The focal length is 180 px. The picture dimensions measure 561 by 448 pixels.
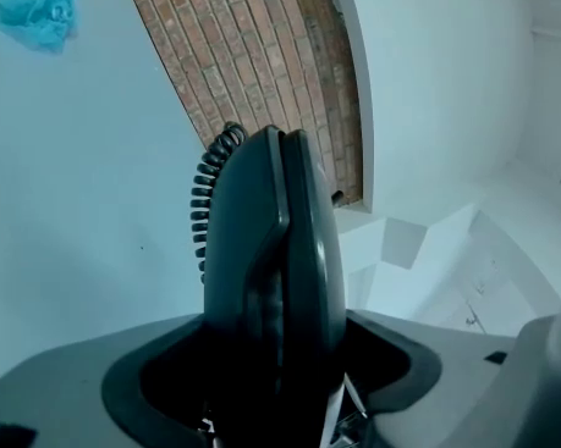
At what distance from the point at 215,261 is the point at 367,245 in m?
1.05

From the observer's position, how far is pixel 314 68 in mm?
560

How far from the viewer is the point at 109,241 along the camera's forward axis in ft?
0.60

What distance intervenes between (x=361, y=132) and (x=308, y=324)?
899 mm

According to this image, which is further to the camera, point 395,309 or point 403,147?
point 395,309

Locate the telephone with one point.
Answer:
(273,276)

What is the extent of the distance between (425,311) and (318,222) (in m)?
4.72

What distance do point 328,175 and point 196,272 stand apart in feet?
2.44

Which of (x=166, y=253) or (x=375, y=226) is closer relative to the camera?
(x=166, y=253)

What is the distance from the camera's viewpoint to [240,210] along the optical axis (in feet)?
0.31

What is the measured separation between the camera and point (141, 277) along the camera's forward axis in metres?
0.22

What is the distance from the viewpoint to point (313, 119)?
0.69 meters

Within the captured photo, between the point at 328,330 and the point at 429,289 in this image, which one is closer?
the point at 328,330

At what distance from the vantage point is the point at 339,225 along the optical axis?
94.1 centimetres

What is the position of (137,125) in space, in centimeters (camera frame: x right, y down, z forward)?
(-29.2, -20.4, 29.1)

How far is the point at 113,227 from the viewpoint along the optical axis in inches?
7.65

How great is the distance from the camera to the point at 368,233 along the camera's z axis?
0.93 metres

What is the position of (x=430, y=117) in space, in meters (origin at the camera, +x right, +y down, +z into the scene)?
(0.663, -0.463, 0.615)
